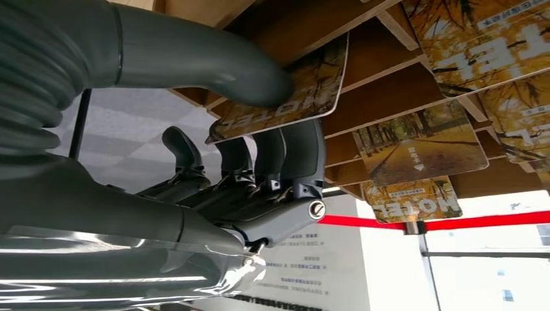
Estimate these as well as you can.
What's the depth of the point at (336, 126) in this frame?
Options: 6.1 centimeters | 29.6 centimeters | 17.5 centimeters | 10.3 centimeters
17.5 centimeters
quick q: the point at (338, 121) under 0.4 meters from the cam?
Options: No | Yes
Yes
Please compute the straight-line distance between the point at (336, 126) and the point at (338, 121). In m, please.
0.003 meters
